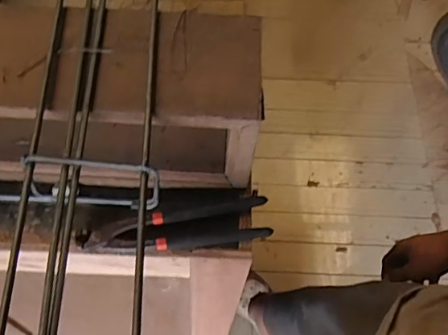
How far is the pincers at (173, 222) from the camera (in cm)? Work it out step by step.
Edge pixels: (80, 247), (271, 229)
Actual size ~ 21.7 cm
Apparent size = sqrt((271 - 80)**2 + (247 - 229)**2) = 192 px
Focal length ~ 490 px
Distance from the camera = focal length * actual size / apparent size = 490 * 21.7 / 192 = 55.4 cm
